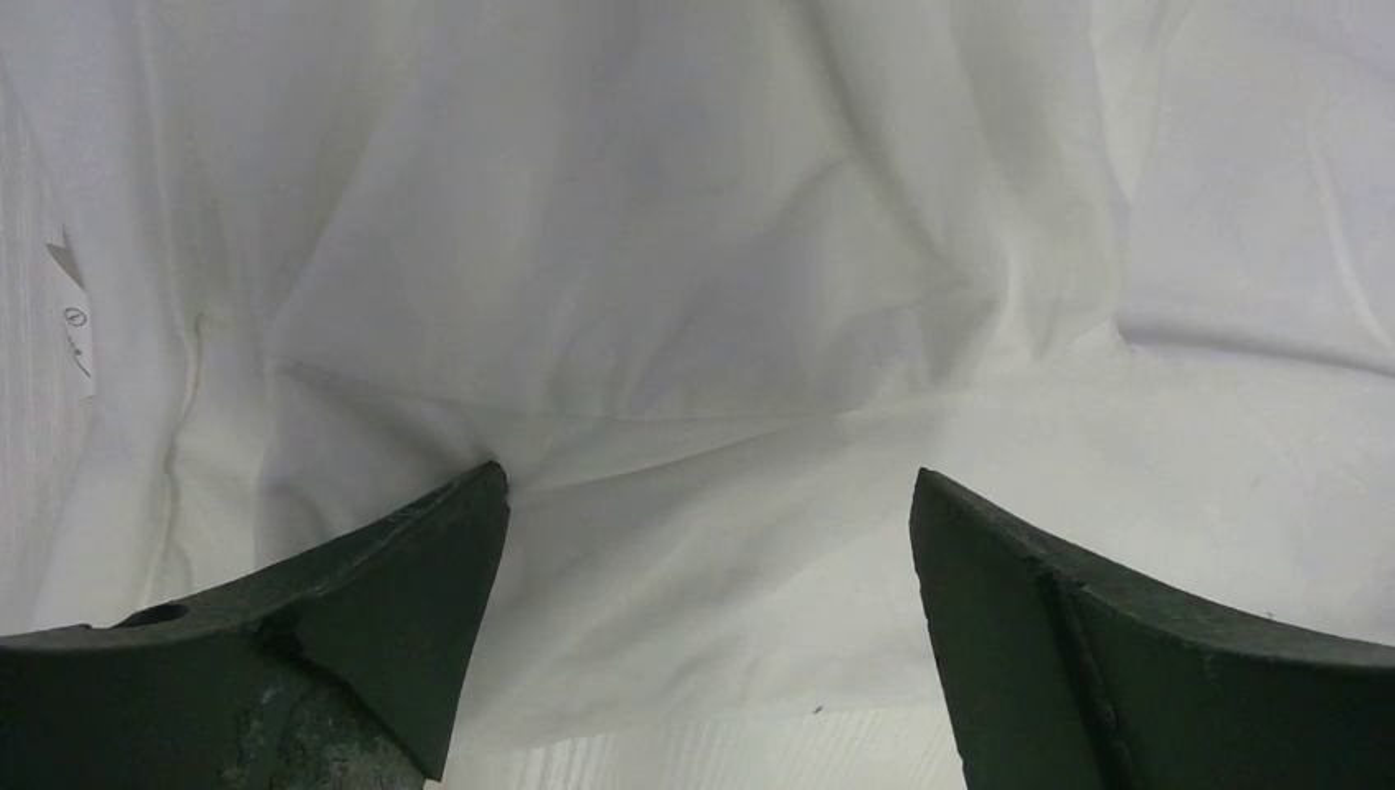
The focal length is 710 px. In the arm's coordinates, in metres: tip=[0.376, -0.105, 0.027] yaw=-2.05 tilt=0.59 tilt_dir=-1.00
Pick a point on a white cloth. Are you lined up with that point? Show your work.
White cloth: at (690, 254)
Where the gripper would land: (684, 456)
Offset right in the image ~ 0.002 m
Offset up in the image ~ 0.045 m
Image right, in the arm's axes = (cos(yaw), sin(yaw)) = (cos(-2.05), sin(-2.05)) = (-0.461, -0.887)
Image up, in the arm's axes = (-sin(yaw), cos(yaw)) = (0.887, -0.461)
Move = offset right * image right + offset up * image up = 0.002 * (-0.461, -0.887) + 0.045 * (0.887, -0.461) = (0.039, -0.023) m
Goal = tip + move = (0.376, -0.105) + (0.039, -0.023) = (0.415, -0.128) m
Length of the move = sqrt(0.039**2 + (-0.023)**2) = 0.045 m
Lined up (within 0.02 m)? 0.045 >= 0.02, so no
